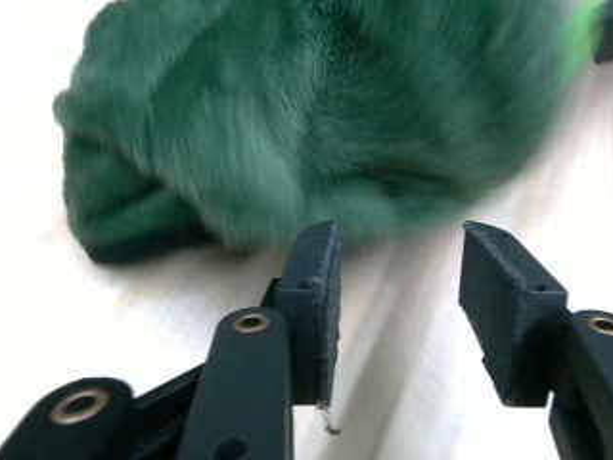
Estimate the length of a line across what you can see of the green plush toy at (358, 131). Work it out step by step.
Actual size ≈ 15.5 cm
Opposite edges: (64, 131), (546, 131)
Size in pixels = 546 − 64 = 482 px
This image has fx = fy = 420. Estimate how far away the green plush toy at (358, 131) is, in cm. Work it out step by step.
Depth = focal length × actual size ÷ size in pixels = 420 × 15.5 ÷ 482 = 13.5 cm
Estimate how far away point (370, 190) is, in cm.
14.2
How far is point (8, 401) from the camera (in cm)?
12.4
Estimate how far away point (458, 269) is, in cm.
15.6
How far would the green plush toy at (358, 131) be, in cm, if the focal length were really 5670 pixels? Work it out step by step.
Depth = focal length × actual size ÷ size in pixels = 5670 × 15.5 ÷ 482 = 182.3 cm
